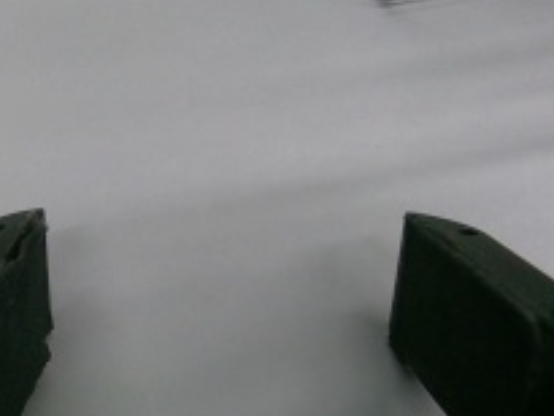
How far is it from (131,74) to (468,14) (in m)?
0.127

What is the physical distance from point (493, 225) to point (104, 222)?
4.47 inches

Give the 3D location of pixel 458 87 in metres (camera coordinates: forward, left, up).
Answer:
(0.213, -0.059, 0.040)

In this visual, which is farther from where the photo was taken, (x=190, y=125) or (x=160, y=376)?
(x=190, y=125)

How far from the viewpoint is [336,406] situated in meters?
0.134

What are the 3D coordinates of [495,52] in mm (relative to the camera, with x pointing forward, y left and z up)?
(225, -75, 55)

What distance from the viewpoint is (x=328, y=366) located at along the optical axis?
0.143 metres

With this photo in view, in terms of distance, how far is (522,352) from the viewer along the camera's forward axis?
0.272 ft

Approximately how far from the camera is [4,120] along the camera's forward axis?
0.172m

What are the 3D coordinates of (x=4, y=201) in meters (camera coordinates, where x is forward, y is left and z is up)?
(0.157, 0.078, 0.002)

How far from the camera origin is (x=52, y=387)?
0.123m

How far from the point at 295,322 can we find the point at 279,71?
0.090 metres

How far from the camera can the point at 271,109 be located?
0.638ft

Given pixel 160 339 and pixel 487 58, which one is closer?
pixel 160 339

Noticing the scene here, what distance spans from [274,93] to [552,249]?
0.310 ft

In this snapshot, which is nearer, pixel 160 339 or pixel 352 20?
pixel 160 339

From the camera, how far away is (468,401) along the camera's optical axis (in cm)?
9.5

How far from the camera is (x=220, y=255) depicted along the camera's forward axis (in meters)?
0.163

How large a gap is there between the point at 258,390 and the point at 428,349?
4.6 centimetres

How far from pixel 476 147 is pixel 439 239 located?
102 mm

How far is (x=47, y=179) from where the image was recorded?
0.538 feet
